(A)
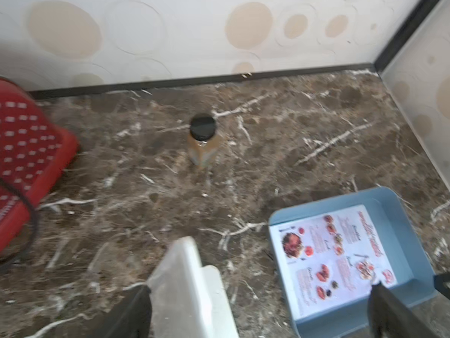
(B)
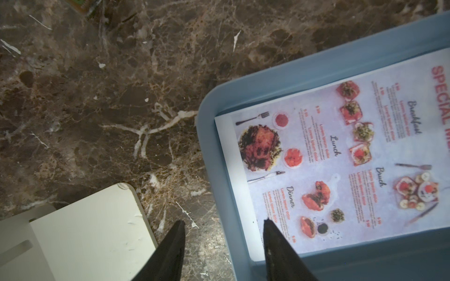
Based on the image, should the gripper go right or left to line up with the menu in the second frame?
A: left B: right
B
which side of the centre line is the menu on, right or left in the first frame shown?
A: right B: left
A
